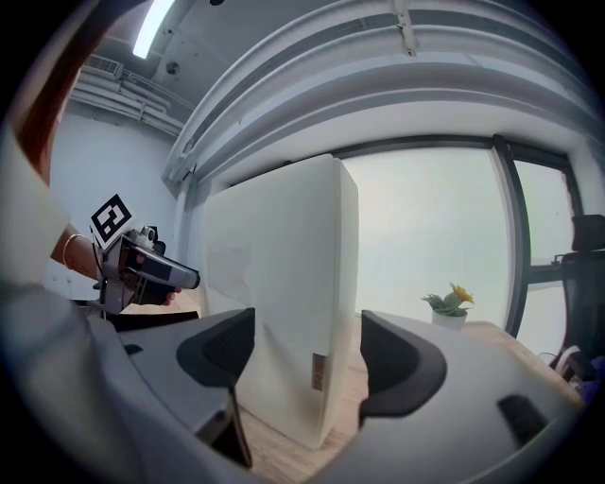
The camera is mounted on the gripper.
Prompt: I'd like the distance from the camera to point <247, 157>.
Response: 1124 mm

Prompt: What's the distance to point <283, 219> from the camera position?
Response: 109 mm

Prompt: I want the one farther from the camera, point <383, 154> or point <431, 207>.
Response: Point <383, 154>

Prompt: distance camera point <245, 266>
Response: 109 mm

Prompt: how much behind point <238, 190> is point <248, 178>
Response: 1401 mm

